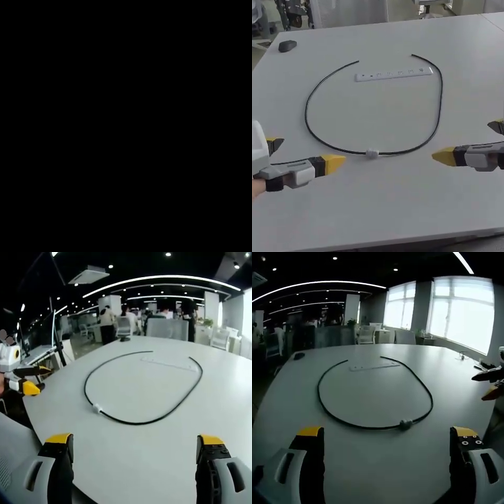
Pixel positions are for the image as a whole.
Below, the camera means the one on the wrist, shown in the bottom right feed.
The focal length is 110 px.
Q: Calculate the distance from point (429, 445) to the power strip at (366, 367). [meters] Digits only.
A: 0.485
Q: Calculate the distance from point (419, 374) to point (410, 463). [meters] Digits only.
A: 0.470
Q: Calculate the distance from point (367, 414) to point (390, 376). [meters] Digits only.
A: 0.257
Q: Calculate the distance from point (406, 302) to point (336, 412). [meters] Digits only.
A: 4.319
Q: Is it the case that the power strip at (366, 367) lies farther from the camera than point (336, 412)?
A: Yes.
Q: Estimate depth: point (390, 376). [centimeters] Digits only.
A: 52.0
